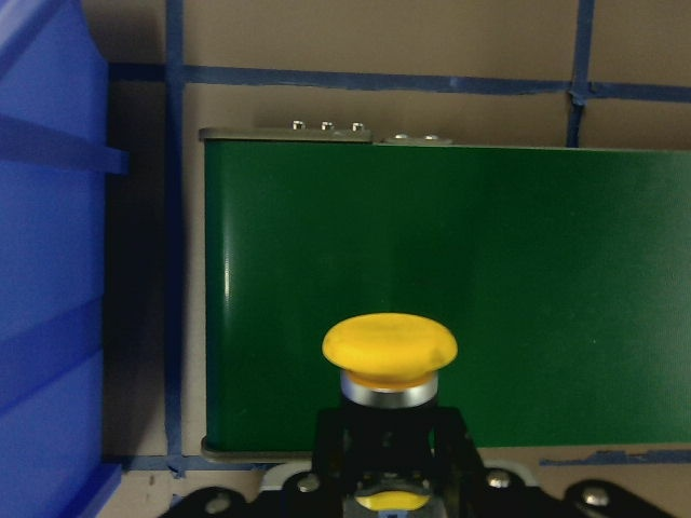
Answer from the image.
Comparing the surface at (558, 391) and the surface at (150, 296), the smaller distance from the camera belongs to the surface at (558, 391).
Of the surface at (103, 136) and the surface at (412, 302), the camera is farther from the surface at (103, 136).
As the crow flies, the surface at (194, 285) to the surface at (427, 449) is 0.204 metres.
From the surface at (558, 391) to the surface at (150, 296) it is 0.236 metres.
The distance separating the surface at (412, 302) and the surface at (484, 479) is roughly 0.132 metres.
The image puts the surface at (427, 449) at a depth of 0.142 metres.
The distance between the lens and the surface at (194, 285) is 0.305 metres.
